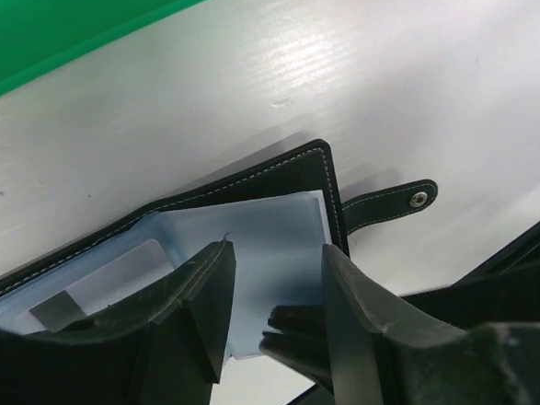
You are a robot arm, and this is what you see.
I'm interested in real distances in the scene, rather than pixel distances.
**Question:** How far is pixel (431, 156) from pixel (327, 121)? Reply in plain English.
**Answer:** I get 90 mm.

**Question:** What distance is there between pixel (414, 217) and pixel (440, 273)? Reply in plain English.
**Answer:** About 80 mm.

**Question:** Pixel (440, 273) — depth? Reply in plain English.
**Answer:** Looks like 309 mm.

**Question:** Between pixel (252, 230) and pixel (490, 21), how far is it? Reply in plain English.
**Answer:** Just about 182 mm.

**Question:** Of pixel (39, 103) and pixel (431, 156), which lies nearer to the camera? Reply in plain English.
**Answer:** Pixel (39, 103), it seems.

